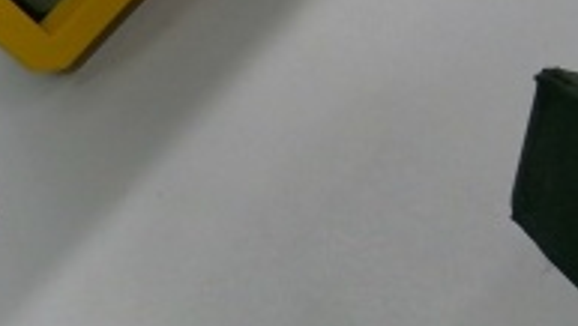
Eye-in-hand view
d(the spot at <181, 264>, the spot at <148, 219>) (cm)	2.4
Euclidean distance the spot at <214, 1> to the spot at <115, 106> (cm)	5.9
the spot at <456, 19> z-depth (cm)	21.4
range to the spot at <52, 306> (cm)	22.1
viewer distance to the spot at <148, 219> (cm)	22.4
